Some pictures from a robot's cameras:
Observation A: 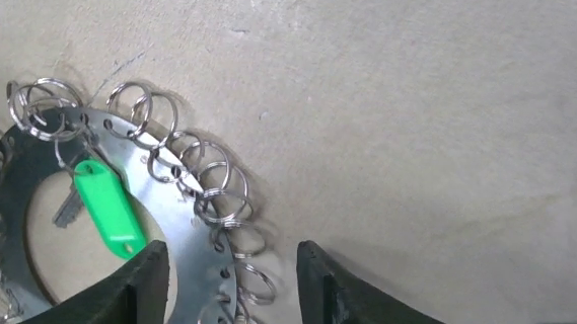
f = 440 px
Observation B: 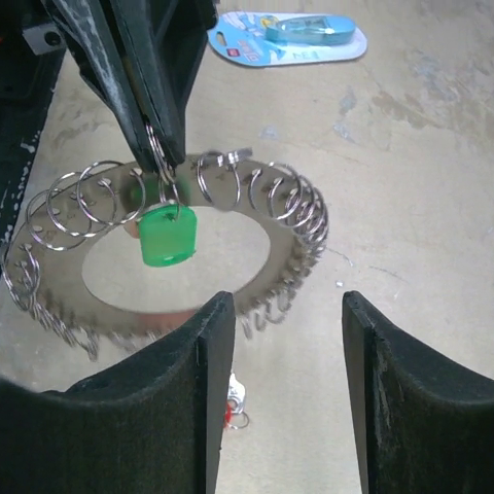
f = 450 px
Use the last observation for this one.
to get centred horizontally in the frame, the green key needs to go right.
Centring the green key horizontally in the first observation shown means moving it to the right.
